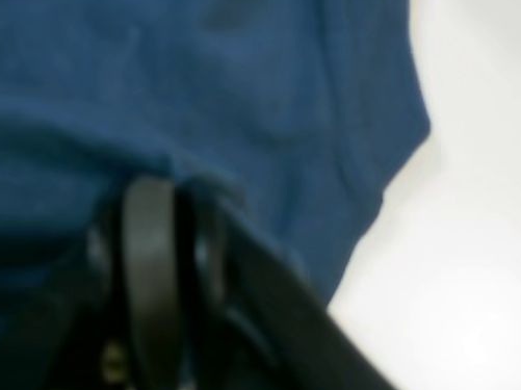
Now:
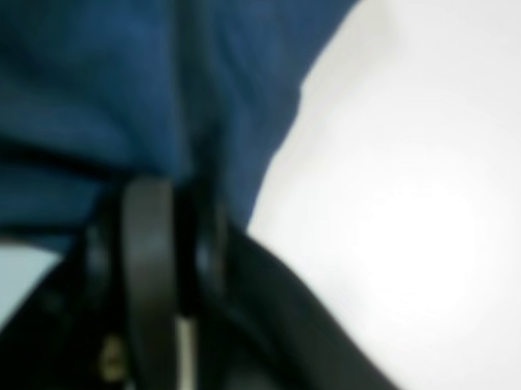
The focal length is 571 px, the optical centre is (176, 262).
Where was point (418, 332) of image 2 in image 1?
out of view
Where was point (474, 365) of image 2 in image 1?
out of view
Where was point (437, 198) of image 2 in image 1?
out of view
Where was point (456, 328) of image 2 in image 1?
out of view
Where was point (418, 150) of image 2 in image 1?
out of view
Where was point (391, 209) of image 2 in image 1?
out of view
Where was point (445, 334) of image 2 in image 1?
out of view
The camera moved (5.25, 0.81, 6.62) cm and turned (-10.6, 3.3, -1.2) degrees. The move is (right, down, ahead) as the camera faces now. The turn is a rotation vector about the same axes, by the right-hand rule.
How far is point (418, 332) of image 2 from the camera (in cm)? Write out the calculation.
Match in image 1: out of view, so can't triangulate
Depth by eye ~ 12.5 cm
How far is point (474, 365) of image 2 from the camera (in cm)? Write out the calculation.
Match in image 1: out of view, so can't triangulate
Depth by eye ~ 12.8 cm
